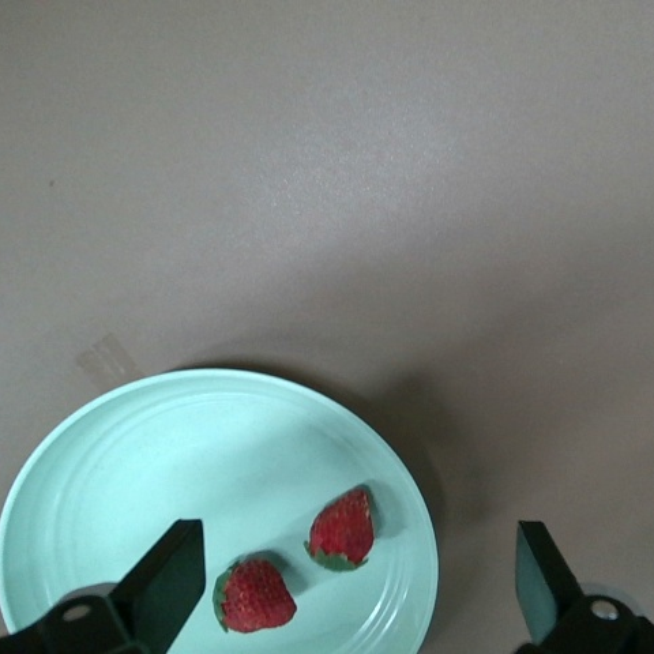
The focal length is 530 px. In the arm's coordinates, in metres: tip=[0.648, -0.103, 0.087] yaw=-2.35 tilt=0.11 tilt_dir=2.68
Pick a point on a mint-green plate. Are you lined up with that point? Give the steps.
Mint-green plate: at (117, 450)
Spot straight below the gripper: (366, 440)
Gap right in the image ≈ -0.117 m
Gap up in the image ≈ -0.006 m
Image right, in the arm's axes = (cos(yaw), sin(yaw)) = (cos(-2.35), sin(-2.35)) = (-0.703, -0.711)
Image up, in the arm's axes = (-sin(yaw), cos(yaw)) = (0.711, -0.703)
Move = gap right × image right + gap up × image up = -0.117 × (-0.703, -0.711) + (-0.006) × (0.711, -0.703) = (0.078, 0.087) m
Target = tip + move = (0.648, -0.103) + (0.078, 0.087) = (0.726, -0.016) m
Distance to move = √(0.078² + 0.087²) = 0.117 m
Lined up (within 0.02 m)? 0.117 ≥ 0.02, so no
